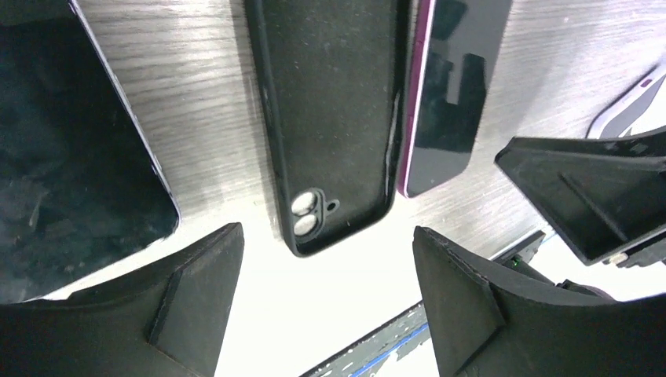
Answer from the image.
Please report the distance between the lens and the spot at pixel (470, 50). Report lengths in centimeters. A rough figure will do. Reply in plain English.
From the lens, the spot at pixel (470, 50) is about 20cm away.
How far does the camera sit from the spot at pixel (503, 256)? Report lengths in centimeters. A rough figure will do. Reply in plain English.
The camera is separated from the spot at pixel (503, 256) by 48cm.
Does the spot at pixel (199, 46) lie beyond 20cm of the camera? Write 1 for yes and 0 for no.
0
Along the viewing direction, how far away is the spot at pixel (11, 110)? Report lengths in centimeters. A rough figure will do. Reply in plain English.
Measured from the camera, the spot at pixel (11, 110) is 9cm away.
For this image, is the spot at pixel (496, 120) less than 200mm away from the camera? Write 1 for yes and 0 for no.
0
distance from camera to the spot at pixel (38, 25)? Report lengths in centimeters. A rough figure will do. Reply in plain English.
The z-distance from the camera to the spot at pixel (38, 25) is 9cm.
